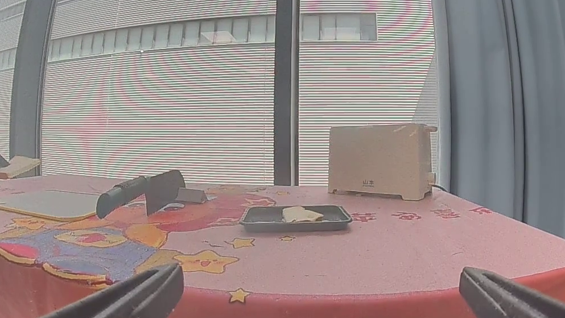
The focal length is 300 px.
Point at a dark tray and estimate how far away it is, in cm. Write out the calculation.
Location: (264, 221)
Opposite edges: (241, 219), (350, 218)
Span in pixels = sqrt((350 - 241)**2 + (219 - 218)**2) = 109 px
True span ~ 16.4 cm
Depth = focal length * true span / span in pixels = 300 * 16.4 / 109 = 45.1 cm
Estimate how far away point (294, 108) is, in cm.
110.6
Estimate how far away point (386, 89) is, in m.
1.133
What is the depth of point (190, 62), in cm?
119.2
